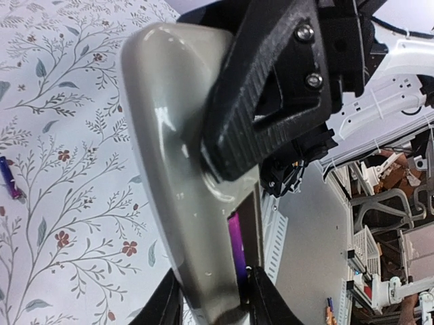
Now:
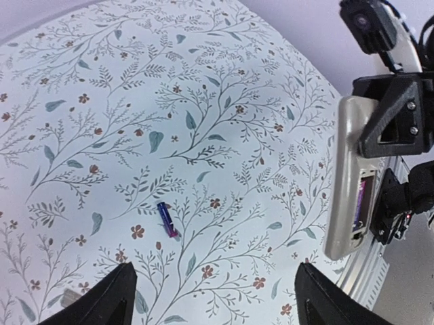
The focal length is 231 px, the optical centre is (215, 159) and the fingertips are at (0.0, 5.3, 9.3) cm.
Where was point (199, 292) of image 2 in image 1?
[57, 267]
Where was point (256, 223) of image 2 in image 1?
[115, 177]
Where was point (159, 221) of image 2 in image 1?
[1, 181]
